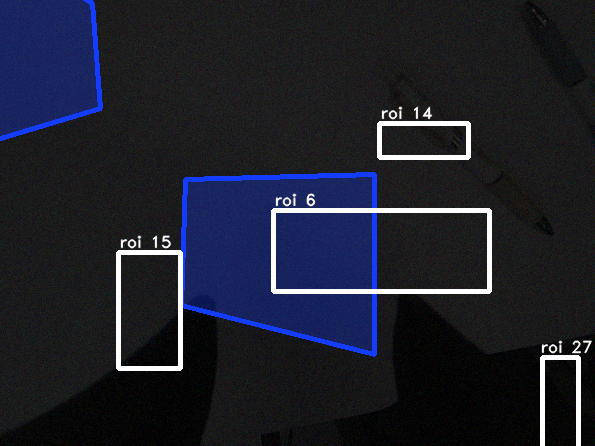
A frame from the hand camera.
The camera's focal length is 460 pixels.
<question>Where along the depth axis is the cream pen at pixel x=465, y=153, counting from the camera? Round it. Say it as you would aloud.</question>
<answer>Twenty-seven centimetres.</answer>
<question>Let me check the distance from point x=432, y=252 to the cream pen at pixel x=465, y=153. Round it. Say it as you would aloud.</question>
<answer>Six centimetres.</answer>
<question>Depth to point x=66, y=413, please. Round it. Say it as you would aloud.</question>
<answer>Seven centimetres.</answer>
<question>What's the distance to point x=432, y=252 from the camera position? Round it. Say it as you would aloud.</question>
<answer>Twenty-nine centimetres.</answer>
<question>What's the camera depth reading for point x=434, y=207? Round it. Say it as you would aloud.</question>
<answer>Twenty-eight centimetres.</answer>
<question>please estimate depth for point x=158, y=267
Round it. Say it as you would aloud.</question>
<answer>Twenty-six centimetres.</answer>
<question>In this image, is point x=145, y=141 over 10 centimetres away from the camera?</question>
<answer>Yes.</answer>
